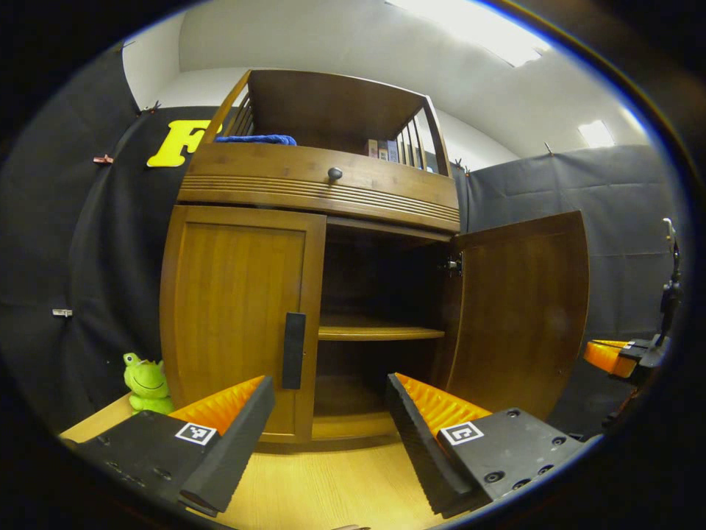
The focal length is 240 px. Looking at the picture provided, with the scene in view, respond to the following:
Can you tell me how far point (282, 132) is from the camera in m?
0.79

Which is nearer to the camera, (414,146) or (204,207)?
(204,207)

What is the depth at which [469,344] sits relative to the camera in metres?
0.39

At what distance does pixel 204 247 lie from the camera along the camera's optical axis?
335mm

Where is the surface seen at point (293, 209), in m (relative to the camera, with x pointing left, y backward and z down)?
(0.104, -0.393, -0.111)

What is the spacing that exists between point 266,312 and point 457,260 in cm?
38.3

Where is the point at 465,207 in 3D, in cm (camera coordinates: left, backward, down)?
(-65.5, -120.9, -37.4)

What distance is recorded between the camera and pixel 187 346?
1.013 feet

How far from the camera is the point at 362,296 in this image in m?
0.75

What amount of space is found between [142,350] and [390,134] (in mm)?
1391

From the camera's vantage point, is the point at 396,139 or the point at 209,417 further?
the point at 396,139

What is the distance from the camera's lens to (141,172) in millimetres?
600

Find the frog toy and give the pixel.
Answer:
(143,383)

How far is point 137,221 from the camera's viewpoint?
597 millimetres

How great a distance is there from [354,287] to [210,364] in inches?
19.85

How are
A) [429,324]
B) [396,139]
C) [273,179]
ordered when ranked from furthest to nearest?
[396,139]
[429,324]
[273,179]

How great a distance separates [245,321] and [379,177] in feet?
1.28

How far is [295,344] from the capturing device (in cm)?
33.7
